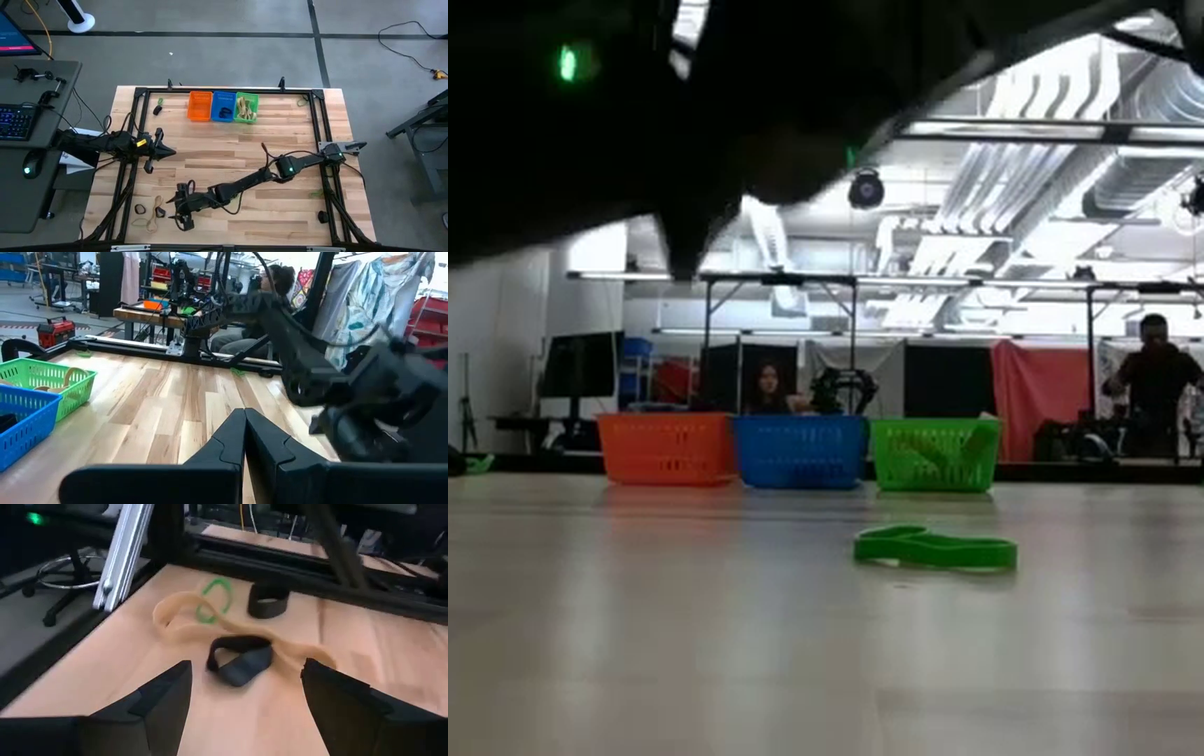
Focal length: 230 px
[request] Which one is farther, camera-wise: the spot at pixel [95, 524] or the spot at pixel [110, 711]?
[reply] spot at pixel [95, 524]
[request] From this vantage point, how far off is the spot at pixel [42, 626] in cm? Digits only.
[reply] 98.6
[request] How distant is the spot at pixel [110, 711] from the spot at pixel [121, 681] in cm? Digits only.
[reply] 10.3
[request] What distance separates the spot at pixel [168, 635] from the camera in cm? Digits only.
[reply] 19.2
